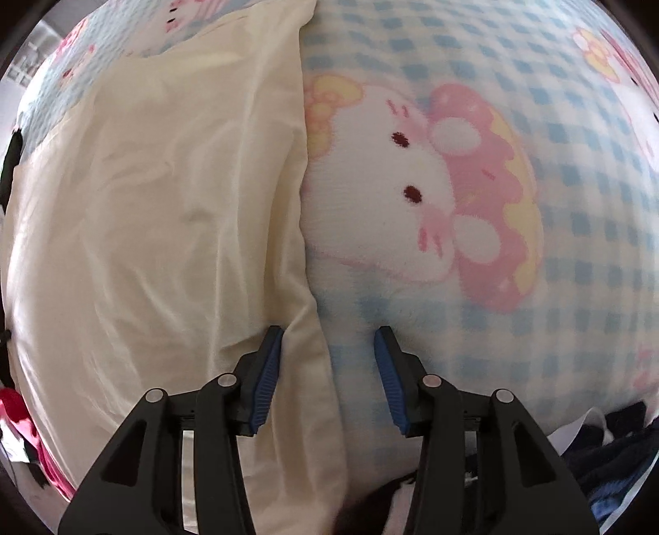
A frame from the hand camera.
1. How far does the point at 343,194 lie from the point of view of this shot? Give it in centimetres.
Approx. 12.8 cm.
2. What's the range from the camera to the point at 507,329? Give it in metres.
Approx. 0.118 m.
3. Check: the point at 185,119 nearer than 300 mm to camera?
Yes.
